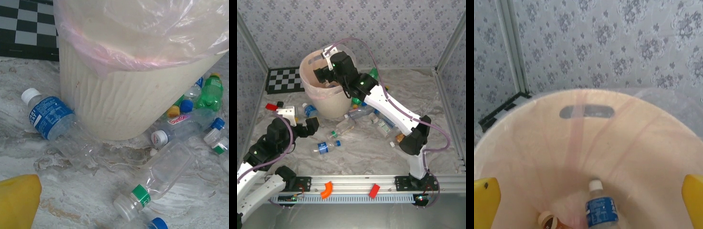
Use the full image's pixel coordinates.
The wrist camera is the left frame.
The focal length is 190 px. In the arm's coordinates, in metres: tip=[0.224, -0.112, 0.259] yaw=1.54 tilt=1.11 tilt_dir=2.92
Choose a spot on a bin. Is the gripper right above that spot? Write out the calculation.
Bin: pixel (120, 93)
Spot straight below the gripper: (76, 228)
Gap right in the picture ≈ 0.016 m
Gap up in the picture ≈ 0.141 m
Picture right, in the arm's axes = (cos(yaw), sin(yaw)) = (cos(1.54), sin(1.54)) = (0.031, 1.000)
Picture up, in the arm's axes = (-sin(yaw), cos(yaw)) = (-1.000, 0.031)
Move = gap right * picture right + gap up * picture up = 0.016 * (0.031, 1.000) + 0.141 * (-1.000, 0.031) = (-0.141, 0.020) m
Target = tip + move = (0.224, -0.112) + (-0.141, 0.020) = (0.083, -0.092) m
Distance to move = sqrt((-0.141)^2 + 0.020^2) = 0.142 m
Lined up (within 0.02 m)? 0.142 >= 0.02, so no
